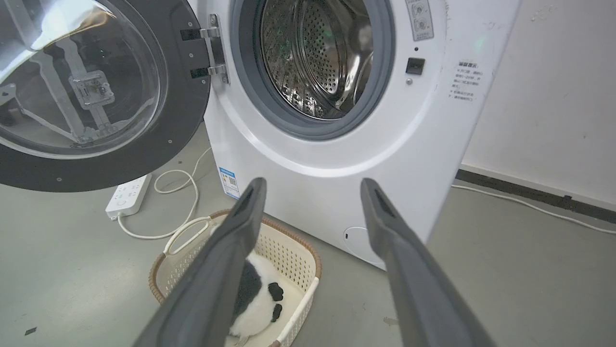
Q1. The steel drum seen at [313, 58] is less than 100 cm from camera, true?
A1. yes

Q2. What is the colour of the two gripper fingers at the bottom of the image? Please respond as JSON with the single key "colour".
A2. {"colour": "grey"}

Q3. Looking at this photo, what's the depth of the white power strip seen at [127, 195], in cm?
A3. 81 cm.

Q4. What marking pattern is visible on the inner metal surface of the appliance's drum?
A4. Rows of small round holes

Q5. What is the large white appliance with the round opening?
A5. A front-loading washing machine

